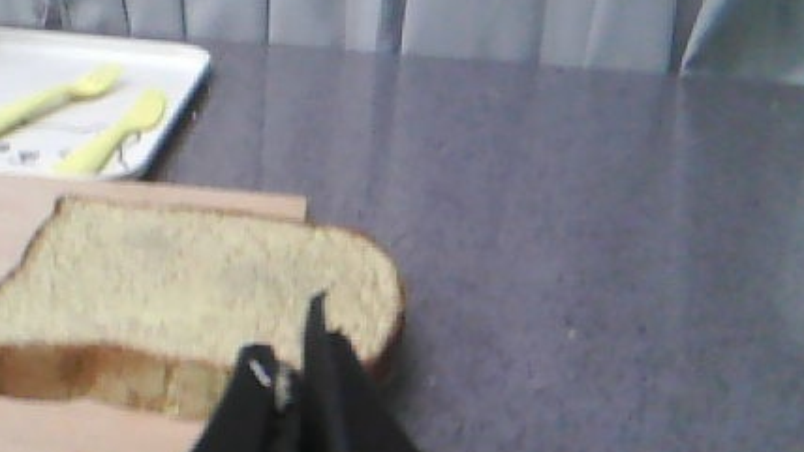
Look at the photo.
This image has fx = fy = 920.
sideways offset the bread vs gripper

6cm left

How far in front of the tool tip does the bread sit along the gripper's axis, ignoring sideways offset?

~18cm

